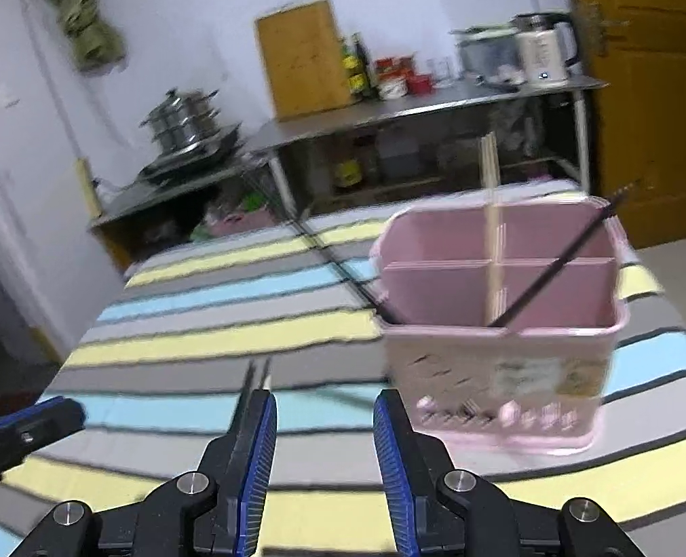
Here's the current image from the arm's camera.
the surface at x=39, y=243 camera depth - 112 centimeters
depth at the surface at x=357, y=199 - 168 centimeters
farthest of the surface at x=334, y=347 and the surface at x=393, y=31 - the surface at x=393, y=31
depth of the surface at x=91, y=17 - 126 centimeters
true distance the surface at x=39, y=243 to the surface at x=70, y=188 - 25 centimeters
the surface at x=81, y=105 depth - 134 centimeters
